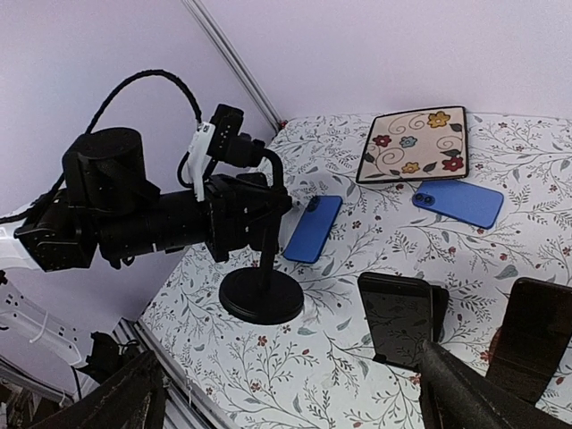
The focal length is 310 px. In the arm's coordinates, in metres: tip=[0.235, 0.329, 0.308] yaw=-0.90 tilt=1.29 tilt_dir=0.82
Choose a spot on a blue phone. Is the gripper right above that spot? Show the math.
Blue phone: at (308, 239)
Going straight down, the gripper lands at: (417, 421)
Gap right in the image ≈ -0.115 m
Gap up in the image ≈ 0.330 m
Image right, in the arm's axes = (cos(yaw), sin(yaw)) = (cos(-0.90), sin(-0.90)) = (0.622, -0.783)
Image up, in the arm's axes = (-sin(yaw), cos(yaw)) = (0.783, 0.622)
Move = gap right · image right + gap up · image up = -0.115 · (0.622, -0.783) + 0.330 · (0.783, 0.622) = (0.187, 0.295) m
New position = tip + move = (0.235, 0.329) + (0.187, 0.295) = (0.422, 0.624) m
Length of the move = √(0.187² + 0.295²) = 0.349 m
Lined up (within 0.02 m)? 0.349 ≥ 0.02, so no
